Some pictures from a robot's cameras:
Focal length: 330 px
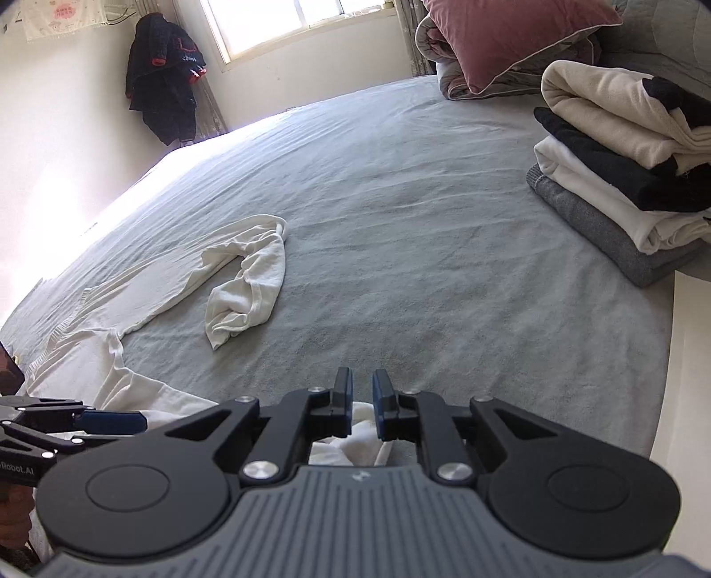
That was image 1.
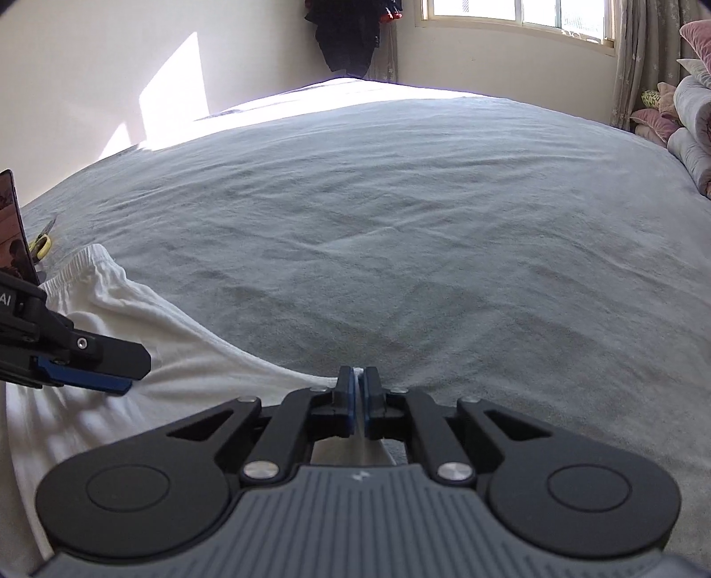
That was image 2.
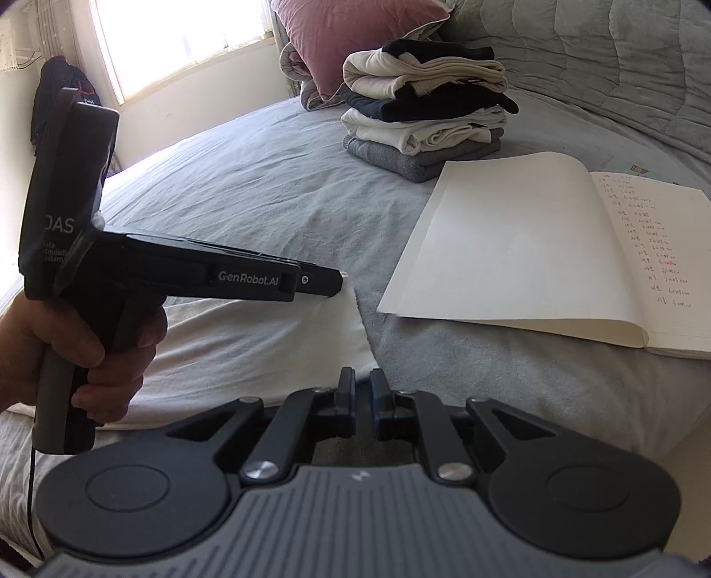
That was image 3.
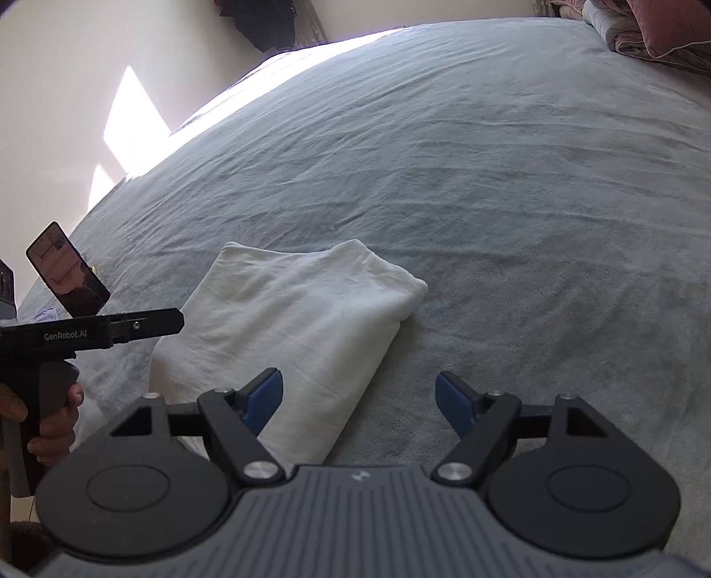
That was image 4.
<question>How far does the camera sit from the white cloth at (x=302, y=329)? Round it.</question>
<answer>8 inches</answer>
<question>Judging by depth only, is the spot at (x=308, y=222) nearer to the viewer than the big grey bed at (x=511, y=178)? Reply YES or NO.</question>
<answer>NO</answer>
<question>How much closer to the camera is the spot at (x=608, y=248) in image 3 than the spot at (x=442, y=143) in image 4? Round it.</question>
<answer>7 inches</answer>
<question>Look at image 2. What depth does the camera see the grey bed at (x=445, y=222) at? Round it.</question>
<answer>11 inches</answer>
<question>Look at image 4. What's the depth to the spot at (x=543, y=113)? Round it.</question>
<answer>13 inches</answer>
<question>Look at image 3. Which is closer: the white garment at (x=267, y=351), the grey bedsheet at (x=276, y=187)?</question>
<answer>The white garment</answer>
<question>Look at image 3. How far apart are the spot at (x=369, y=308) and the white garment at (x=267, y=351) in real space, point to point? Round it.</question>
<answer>3 inches</answer>
